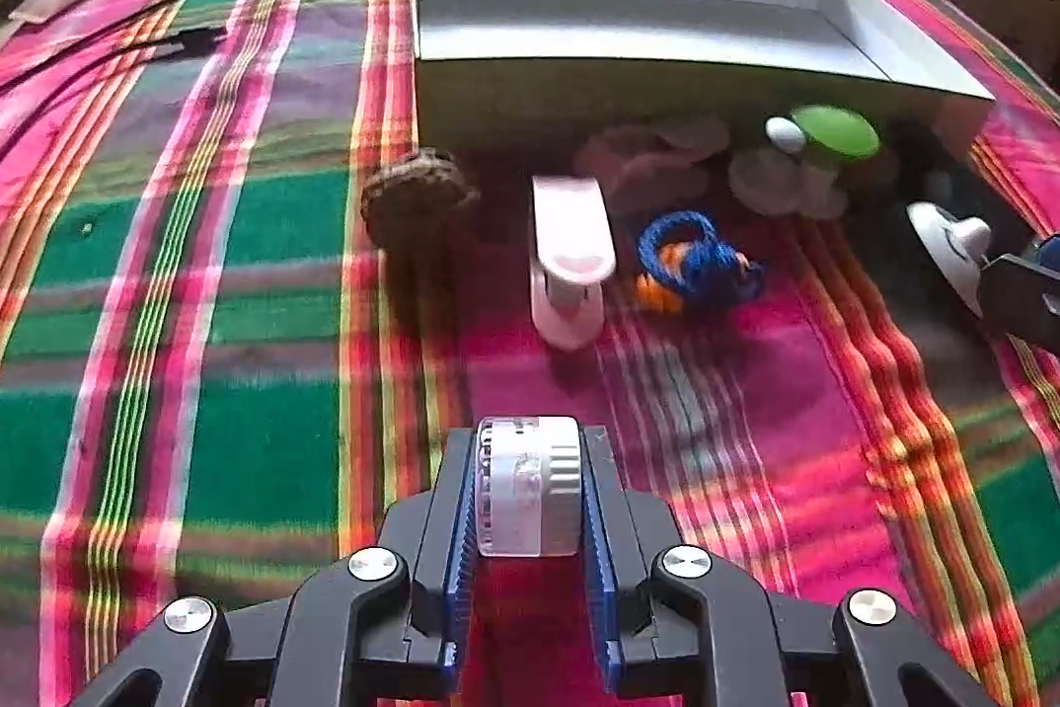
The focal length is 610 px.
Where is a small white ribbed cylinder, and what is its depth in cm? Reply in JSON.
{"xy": [528, 500], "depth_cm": 10.3}
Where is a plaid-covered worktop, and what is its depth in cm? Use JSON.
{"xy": [151, 371], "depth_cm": 13.7}
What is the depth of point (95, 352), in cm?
13.9
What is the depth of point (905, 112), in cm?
19.8
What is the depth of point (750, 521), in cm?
12.2
